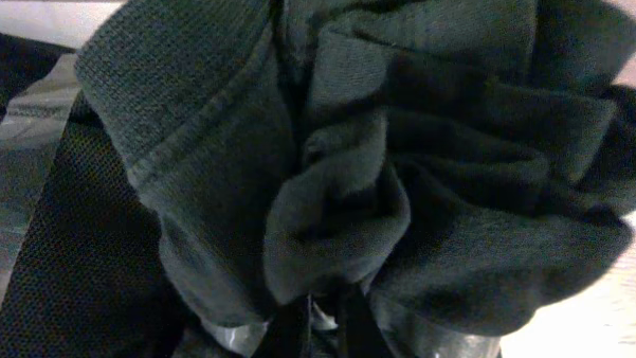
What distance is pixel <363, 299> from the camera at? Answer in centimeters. 8.0
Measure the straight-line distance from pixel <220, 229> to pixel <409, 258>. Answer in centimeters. 4.5
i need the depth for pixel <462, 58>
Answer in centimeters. 8.3
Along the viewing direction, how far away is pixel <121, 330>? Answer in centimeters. 8.3
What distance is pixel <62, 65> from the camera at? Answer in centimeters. 8.5
